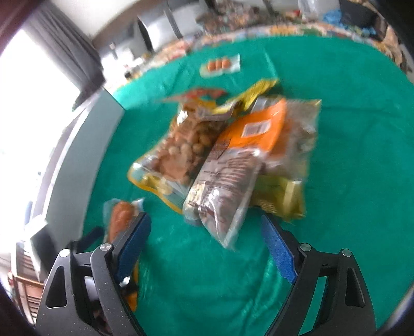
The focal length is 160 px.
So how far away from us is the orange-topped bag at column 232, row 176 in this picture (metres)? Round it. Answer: Somewhere near 0.13 metres.
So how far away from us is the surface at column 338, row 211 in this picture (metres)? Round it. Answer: Somewhere near 0.12 metres.
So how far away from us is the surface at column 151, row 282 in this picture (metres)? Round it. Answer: Somewhere near 0.18 metres.
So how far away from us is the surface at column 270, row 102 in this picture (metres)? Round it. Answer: Somewhere near 0.16 metres.
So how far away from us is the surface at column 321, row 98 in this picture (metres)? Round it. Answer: Somewhere near 0.18 metres.
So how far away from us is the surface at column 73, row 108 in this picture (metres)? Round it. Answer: Somewhere near 1.12 metres.
